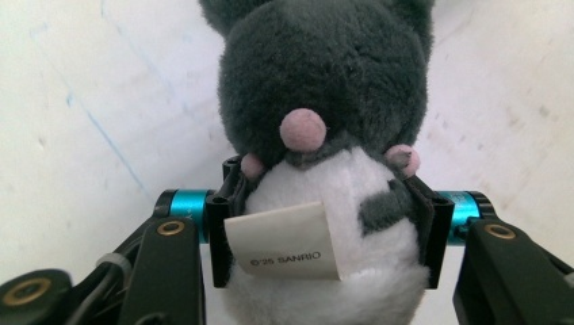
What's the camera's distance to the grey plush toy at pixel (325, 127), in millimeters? 76 mm
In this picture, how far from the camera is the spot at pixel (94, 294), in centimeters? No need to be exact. 6 cm
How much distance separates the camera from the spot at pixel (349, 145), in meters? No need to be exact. 0.08 m
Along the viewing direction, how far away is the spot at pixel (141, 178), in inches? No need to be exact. 7 in
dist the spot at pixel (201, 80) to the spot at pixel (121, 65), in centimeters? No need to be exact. 6 cm
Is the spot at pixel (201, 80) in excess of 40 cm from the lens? No
